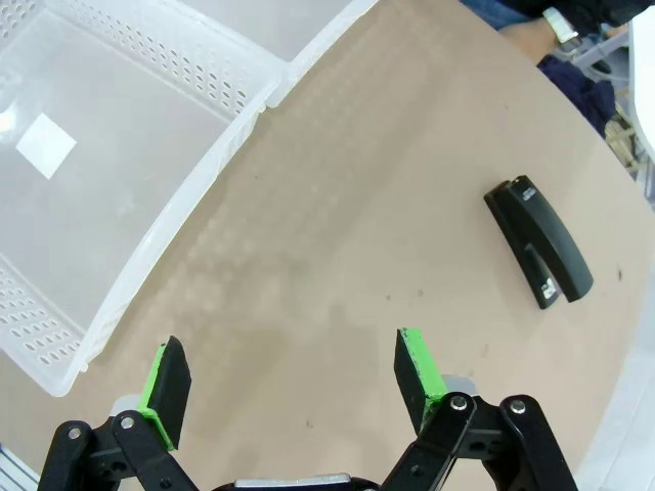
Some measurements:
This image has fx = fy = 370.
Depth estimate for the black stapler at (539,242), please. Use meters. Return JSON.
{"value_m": 0.264}
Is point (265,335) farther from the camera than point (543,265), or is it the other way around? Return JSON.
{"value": "point (543,265)"}
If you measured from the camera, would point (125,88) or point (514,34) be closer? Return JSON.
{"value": "point (125,88)"}
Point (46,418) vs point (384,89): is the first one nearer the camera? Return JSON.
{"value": true}
